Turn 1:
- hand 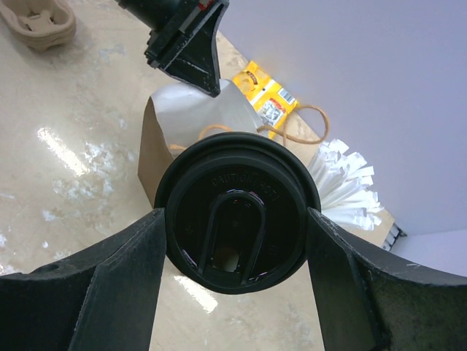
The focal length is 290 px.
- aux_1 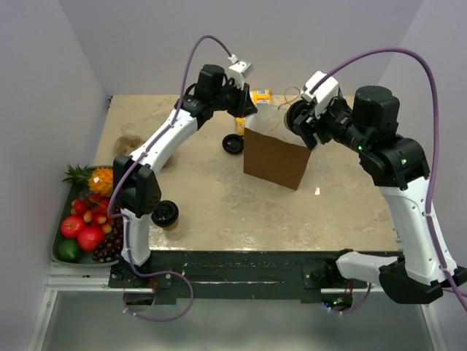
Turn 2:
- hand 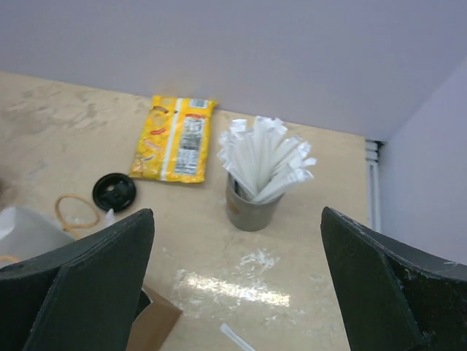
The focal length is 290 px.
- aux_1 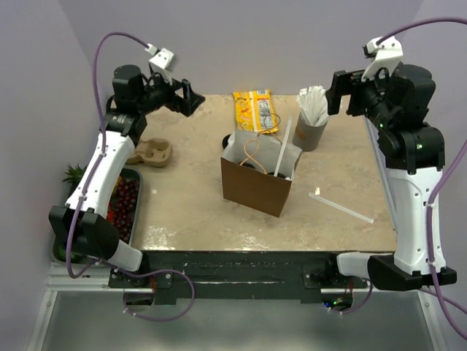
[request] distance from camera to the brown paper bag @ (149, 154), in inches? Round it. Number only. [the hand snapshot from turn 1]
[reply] 15
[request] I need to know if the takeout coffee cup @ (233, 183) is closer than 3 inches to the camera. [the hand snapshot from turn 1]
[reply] no
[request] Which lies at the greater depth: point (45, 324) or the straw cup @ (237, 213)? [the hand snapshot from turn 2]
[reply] straw cup @ (237, 213)
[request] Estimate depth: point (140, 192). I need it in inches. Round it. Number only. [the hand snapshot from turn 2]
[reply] 25
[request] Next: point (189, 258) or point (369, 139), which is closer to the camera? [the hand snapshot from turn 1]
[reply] point (189, 258)
